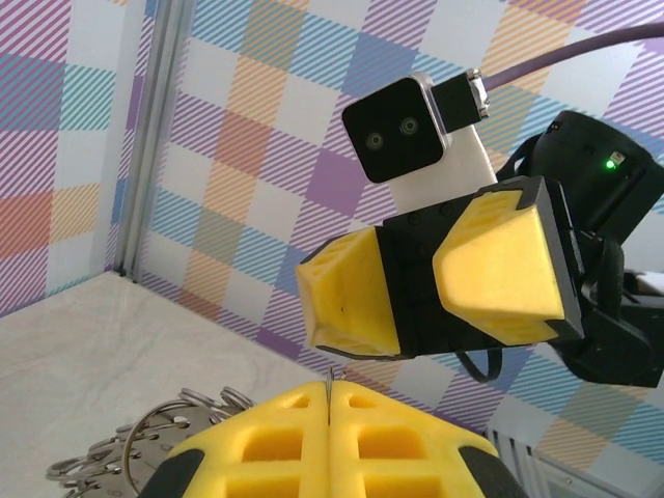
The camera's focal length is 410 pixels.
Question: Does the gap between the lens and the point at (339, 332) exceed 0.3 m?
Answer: Nope

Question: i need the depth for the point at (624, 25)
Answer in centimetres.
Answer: Roughly 50.8 cm

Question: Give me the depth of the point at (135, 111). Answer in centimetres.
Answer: Roughly 67.4 cm

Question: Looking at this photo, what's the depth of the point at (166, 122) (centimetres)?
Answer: Roughly 70.2 cm

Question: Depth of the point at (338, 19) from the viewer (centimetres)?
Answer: Roughly 59.2 cm

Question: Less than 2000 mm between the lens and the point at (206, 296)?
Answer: Yep

